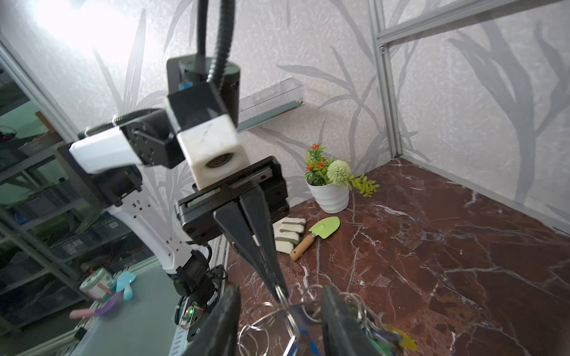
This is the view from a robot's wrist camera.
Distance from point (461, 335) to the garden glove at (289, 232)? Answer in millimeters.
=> Approximately 413 mm
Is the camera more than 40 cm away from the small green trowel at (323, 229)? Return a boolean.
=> True
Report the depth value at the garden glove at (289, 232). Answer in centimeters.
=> Approximately 63.2 cm
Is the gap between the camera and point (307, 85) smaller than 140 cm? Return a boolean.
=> True
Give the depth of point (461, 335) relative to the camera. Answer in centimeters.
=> Approximately 31.0 cm
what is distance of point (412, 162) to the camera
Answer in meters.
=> Approximately 0.702 m
